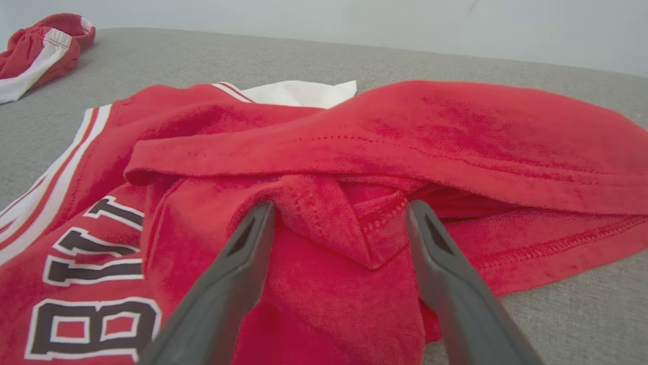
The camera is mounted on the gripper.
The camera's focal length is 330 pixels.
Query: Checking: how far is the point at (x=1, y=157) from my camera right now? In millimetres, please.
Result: About 272 millimetres.
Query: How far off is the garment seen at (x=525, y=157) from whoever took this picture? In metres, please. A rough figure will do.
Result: Depth: 0.13 metres.
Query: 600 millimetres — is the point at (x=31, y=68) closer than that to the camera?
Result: Yes.
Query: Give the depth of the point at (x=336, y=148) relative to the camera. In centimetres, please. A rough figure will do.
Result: 12 centimetres from the camera.
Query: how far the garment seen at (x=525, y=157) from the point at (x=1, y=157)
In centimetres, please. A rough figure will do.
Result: I get 37 centimetres.
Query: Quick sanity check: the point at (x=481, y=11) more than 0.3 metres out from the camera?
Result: Yes.
